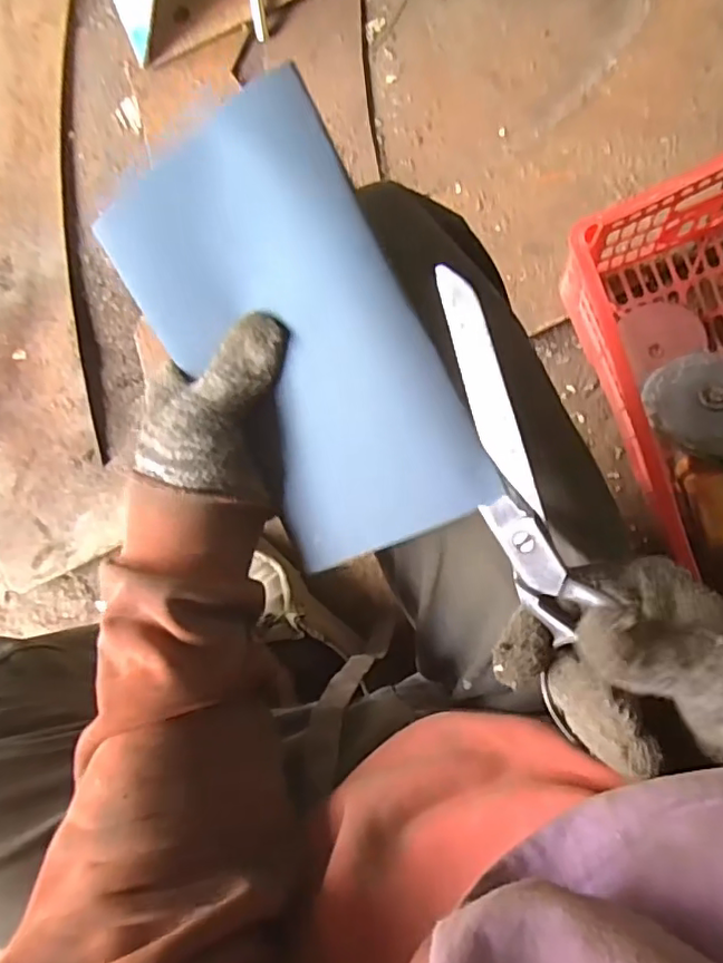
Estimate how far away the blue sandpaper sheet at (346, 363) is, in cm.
32.5
